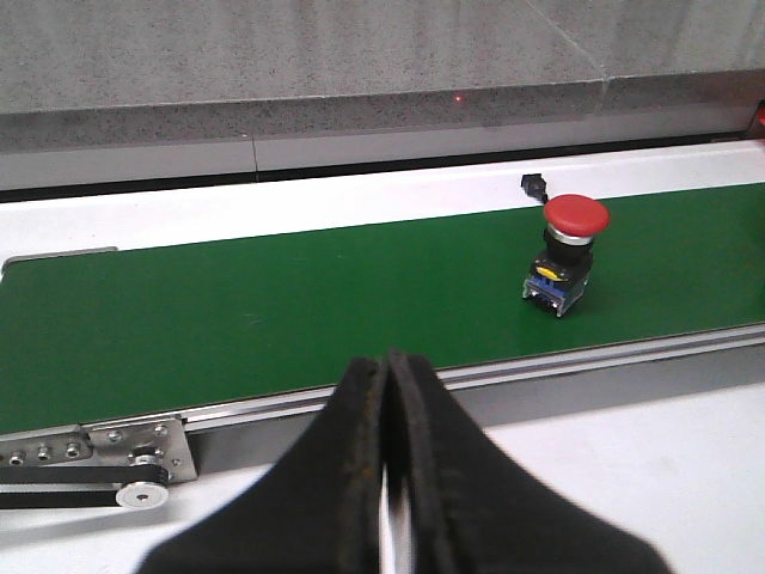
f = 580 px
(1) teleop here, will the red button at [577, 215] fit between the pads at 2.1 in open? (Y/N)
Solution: Y
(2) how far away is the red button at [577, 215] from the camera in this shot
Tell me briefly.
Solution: The depth is 13.8 in.
